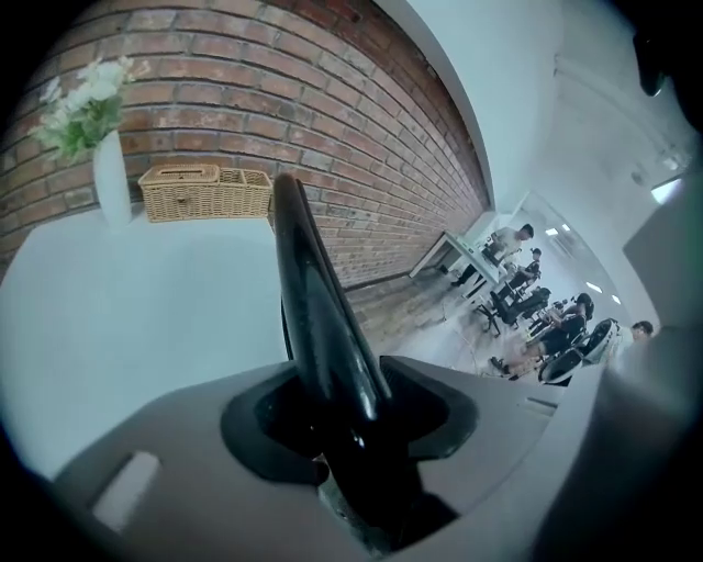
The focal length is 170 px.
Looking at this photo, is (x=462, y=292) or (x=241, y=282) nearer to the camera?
(x=241, y=282)

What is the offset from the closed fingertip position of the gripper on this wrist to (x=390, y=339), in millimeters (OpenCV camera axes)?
(306, 461, 1163)

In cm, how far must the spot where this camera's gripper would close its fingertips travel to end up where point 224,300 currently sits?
23.7

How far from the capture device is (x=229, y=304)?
0.729 feet

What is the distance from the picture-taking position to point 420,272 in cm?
239.8

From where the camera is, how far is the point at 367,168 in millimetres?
602

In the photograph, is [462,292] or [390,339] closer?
[390,339]

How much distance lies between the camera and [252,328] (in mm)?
218

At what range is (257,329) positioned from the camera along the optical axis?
22.1 centimetres

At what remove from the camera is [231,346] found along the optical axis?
18.7 centimetres

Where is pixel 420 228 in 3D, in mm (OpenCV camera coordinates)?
(576, -401, 1309)

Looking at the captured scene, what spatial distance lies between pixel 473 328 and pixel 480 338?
173mm

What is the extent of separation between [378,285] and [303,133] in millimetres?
1473

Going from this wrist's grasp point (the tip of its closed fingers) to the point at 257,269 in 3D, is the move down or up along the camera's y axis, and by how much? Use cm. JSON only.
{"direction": "up", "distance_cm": 6.7}

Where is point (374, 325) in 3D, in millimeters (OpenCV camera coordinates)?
(181, 399, 1305)

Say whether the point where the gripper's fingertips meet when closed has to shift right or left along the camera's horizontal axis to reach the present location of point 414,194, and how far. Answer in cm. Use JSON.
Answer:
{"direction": "right", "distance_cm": 37.4}

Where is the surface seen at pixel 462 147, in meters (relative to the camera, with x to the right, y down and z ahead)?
(0.704, -0.818, 0.773)

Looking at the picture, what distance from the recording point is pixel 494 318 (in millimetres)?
2279

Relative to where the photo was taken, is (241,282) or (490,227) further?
(490,227)

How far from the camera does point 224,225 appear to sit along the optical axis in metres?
0.32

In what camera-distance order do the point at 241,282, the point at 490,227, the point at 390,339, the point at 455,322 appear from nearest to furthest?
1. the point at 241,282
2. the point at 390,339
3. the point at 455,322
4. the point at 490,227

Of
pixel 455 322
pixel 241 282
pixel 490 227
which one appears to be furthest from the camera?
pixel 490 227

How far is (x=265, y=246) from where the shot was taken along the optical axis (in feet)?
1.12

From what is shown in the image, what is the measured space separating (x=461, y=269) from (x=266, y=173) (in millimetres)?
4006

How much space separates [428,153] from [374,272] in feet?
3.25

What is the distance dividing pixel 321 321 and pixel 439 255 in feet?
9.27

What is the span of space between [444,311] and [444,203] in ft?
4.48
